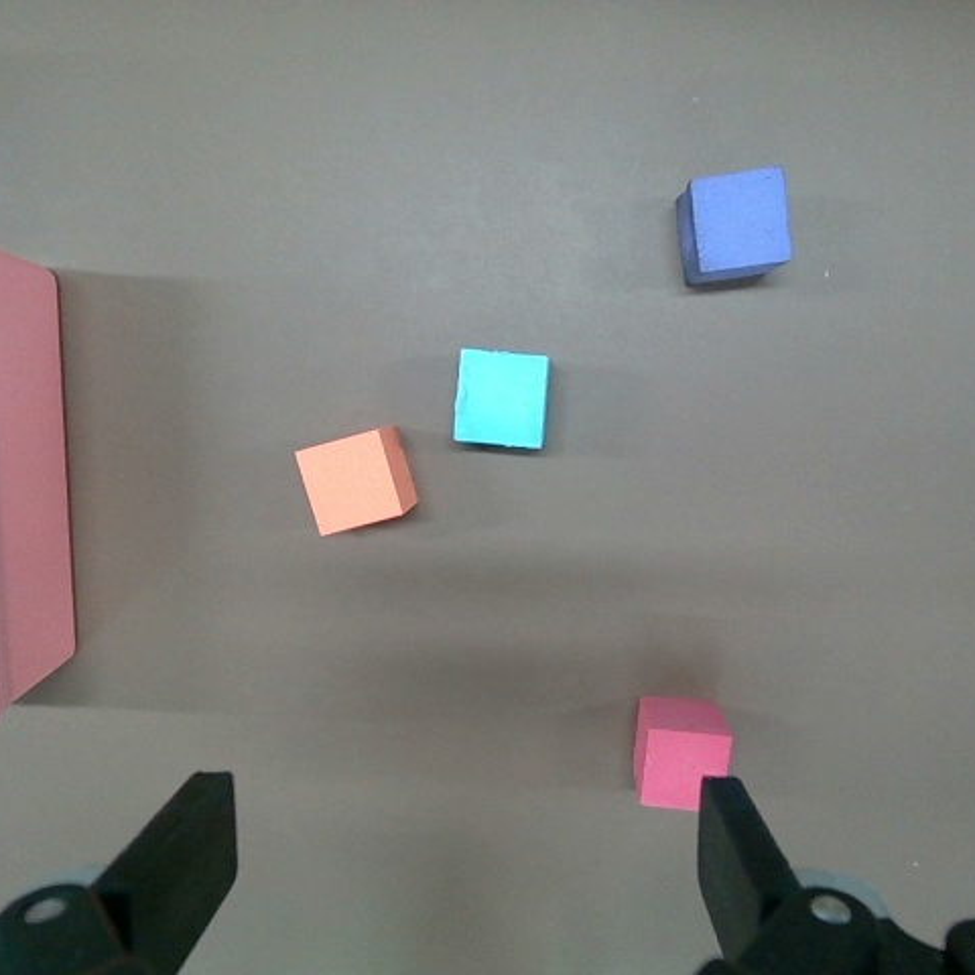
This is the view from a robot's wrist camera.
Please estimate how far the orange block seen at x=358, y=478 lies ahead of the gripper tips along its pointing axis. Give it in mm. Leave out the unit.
368
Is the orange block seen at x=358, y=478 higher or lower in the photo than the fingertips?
Higher
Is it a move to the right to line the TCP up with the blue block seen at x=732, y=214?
Yes
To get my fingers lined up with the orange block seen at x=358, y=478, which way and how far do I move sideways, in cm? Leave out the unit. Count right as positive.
-9.9
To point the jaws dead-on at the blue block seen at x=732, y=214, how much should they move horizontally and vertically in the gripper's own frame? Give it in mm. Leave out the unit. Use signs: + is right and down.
143, -210
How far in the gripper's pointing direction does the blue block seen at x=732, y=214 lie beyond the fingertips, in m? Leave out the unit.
0.348
